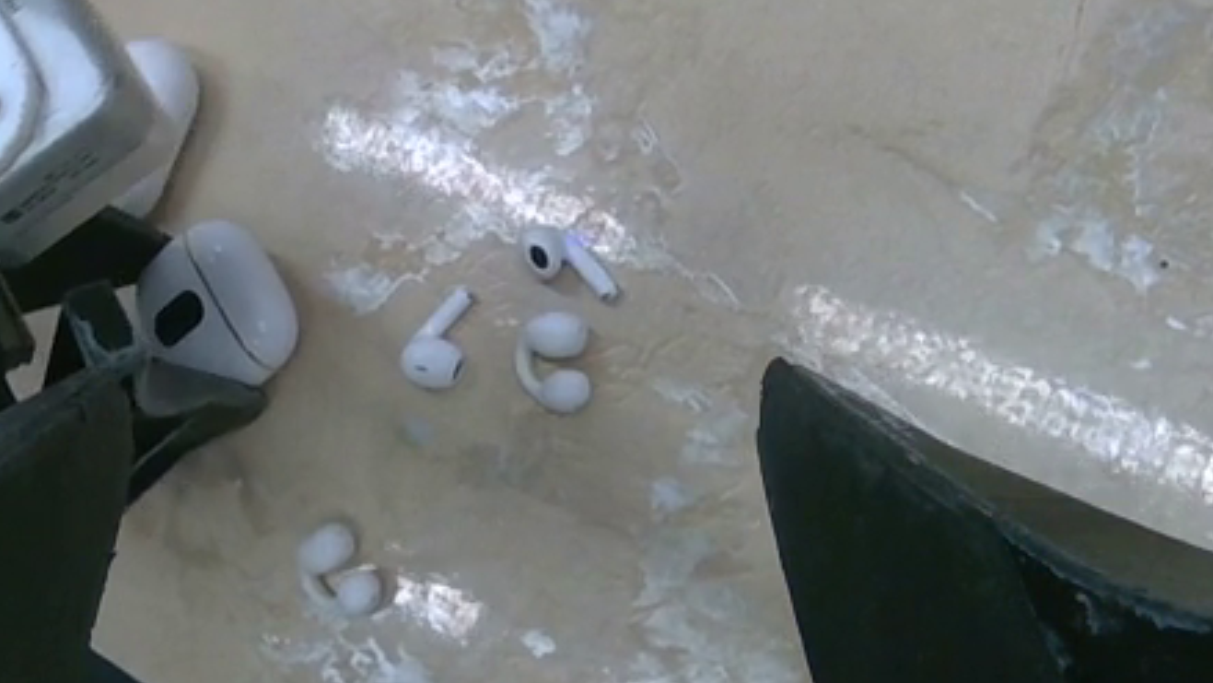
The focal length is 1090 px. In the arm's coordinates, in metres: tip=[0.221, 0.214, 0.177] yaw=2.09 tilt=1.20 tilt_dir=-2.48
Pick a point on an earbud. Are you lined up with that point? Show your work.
Earbud: pixel (548, 247)
Spot straight below the gripper: (660, 487)
Error right in the image ~ -0.025 m
Error up in the image ~ 0.066 m
Image right, in the arm's axes = (cos(yaw), sin(yaw)) = (cos(2.09), sin(2.09)) = (-0.496, 0.868)
Image up, in the arm's axes = (-sin(yaw), cos(yaw)) = (-0.868, -0.496)
Move = error right * image right + error up * image up = -0.025 * (-0.496, 0.868) + 0.066 * (-0.868, -0.496) = (-0.045, -0.054) m
Goal = tip + move = (0.221, 0.214) + (-0.045, -0.054) = (0.176, 0.160) m
Length of the move = sqrt((-0.045)**2 + (-0.054)**2) = 0.070 m
Lined up (within 0.02 m)? 0.070 >= 0.02, so no
